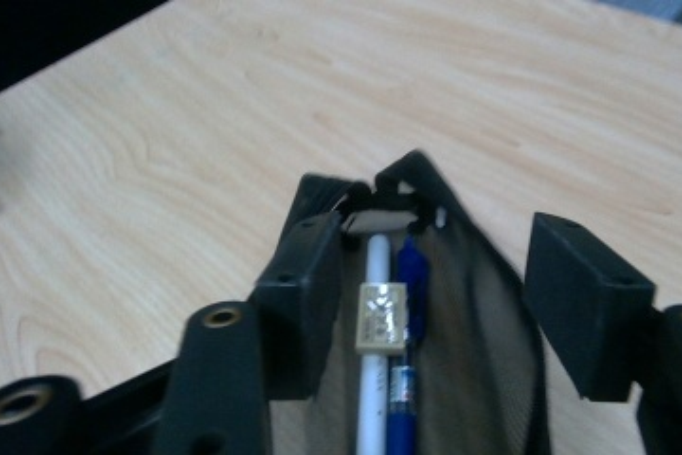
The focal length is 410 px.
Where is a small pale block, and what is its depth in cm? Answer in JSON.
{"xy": [383, 319], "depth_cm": 20.0}
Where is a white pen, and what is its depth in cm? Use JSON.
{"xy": [376, 264], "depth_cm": 22.4}
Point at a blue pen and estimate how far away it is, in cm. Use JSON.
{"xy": [413, 275], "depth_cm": 22.0}
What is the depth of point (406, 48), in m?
0.353
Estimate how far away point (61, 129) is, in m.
0.336
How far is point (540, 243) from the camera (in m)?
0.096
